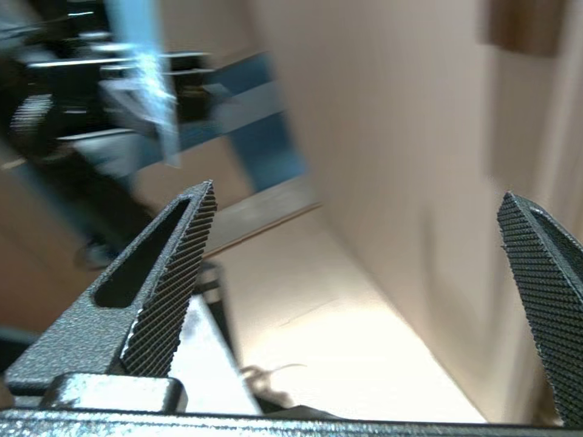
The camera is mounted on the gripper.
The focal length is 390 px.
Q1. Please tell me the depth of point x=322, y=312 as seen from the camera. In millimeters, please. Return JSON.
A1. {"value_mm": 1181}

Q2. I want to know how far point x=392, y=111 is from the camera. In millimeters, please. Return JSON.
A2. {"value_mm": 572}

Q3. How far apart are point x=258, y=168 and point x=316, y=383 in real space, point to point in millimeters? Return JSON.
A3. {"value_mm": 943}

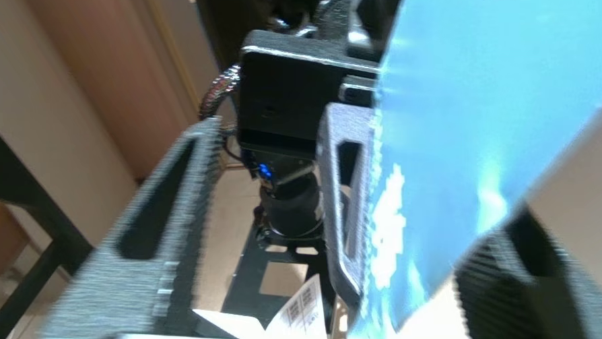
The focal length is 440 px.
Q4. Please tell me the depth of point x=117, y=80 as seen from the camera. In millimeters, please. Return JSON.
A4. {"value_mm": 1291}

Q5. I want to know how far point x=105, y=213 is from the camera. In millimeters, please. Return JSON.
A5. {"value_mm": 1370}

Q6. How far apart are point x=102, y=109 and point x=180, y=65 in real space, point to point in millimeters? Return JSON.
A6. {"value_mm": 320}

